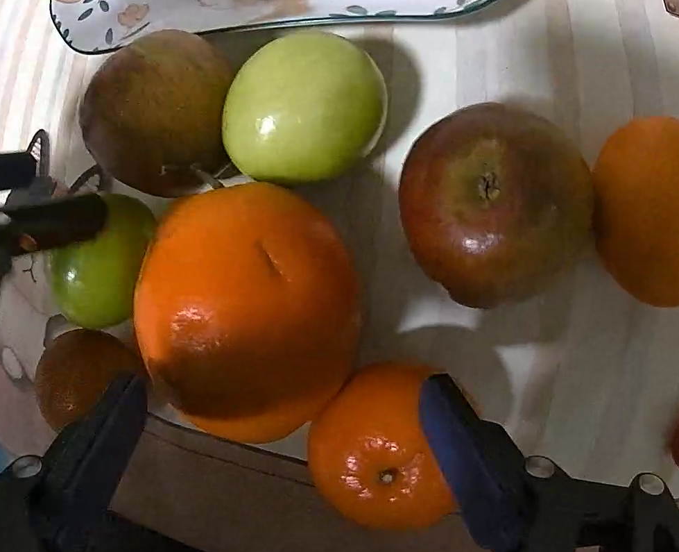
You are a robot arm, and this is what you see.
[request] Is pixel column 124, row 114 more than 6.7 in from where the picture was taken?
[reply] no
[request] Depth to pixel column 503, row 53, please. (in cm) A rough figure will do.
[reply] 15 cm
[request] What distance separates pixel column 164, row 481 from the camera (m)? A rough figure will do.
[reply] 0.19 m
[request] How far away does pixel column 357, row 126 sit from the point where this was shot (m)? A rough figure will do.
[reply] 0.13 m
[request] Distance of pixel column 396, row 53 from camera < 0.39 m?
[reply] yes
